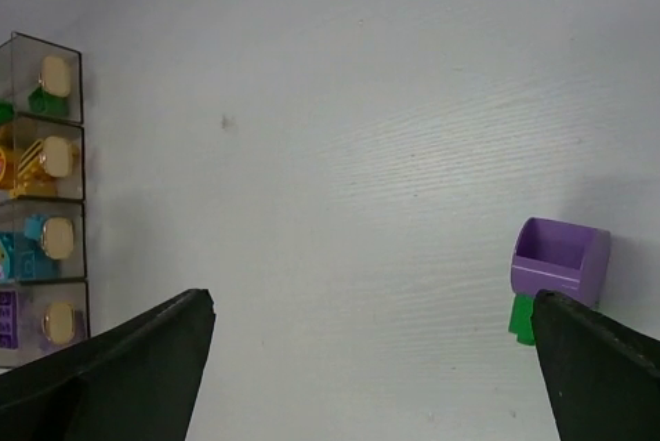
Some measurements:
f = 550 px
Will a move to the left bring the gripper farther from the green lego @ (519, 324)? Answer in JSON.
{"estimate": true}

On screen, is the green lego @ (519, 324) positioned down or up compared with the purple lego @ (559, 256)? Answer in JSON.
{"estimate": "down"}

Is the purple lego @ (559, 256) located left or right of the gripper in the camera view? Answer in JSON.
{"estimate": "right"}

